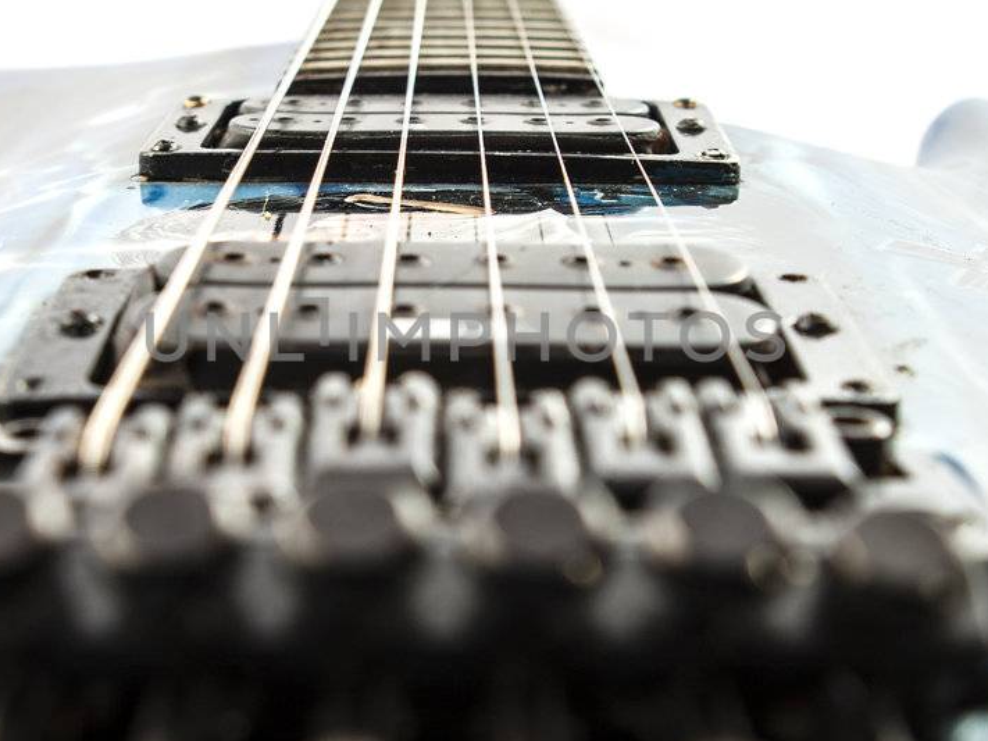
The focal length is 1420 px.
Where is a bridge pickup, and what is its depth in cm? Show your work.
Pixel: (459, 326)
Edges: (32, 326), (865, 339)
Apparent size = √((865 - 32)² + (339 - 326)²) = 833 px
Physical size ≈ 8.6 cm
Depth = focal length × physical size / apparent size = 1420 × 8.6 / 833 = 14.7 cm
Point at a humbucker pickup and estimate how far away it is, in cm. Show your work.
Pixel: (452, 141)
Edges: (154, 136), (731, 150)
Apparent size = √((731 - 154)² + (150 - 136)²) = 577 px
Physical size ≈ 8.6 cm
Depth = focal length × physical size / apparent size = 1420 × 8.6 / 577 = 21.2 cm
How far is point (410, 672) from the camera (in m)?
0.10
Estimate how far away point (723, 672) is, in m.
0.10
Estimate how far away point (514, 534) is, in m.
0.09
